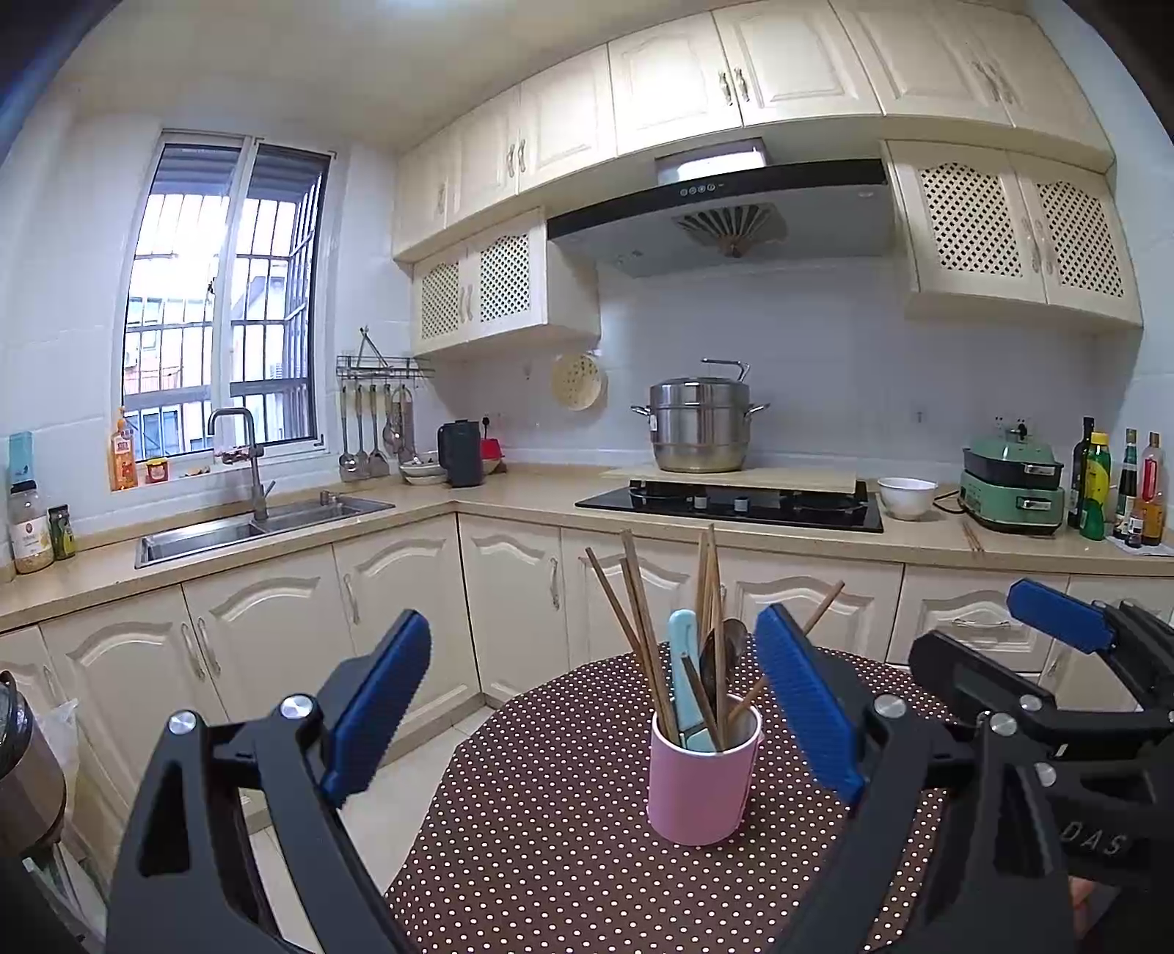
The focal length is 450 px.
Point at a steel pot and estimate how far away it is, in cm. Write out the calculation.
Position in the image: (698, 419)
Edge pixels: (653, 449), (749, 399)
Size in pixels = sqrt((749 - 653)^2 + (449 - 399)^2) = 108 px
Real size ≈ 29.0 cm
Depth = focal length * real size / size in pixels = 450 * 29.0 / 108 = 120.8 cm
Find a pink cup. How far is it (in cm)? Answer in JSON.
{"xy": [698, 793], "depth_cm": 26.0}
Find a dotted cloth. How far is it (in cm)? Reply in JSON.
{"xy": [536, 849], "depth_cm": 27.4}
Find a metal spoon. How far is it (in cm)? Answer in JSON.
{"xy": [376, 465], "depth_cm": 166.4}
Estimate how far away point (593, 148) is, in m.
1.042
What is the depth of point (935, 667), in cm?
9.6
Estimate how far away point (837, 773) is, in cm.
6.4
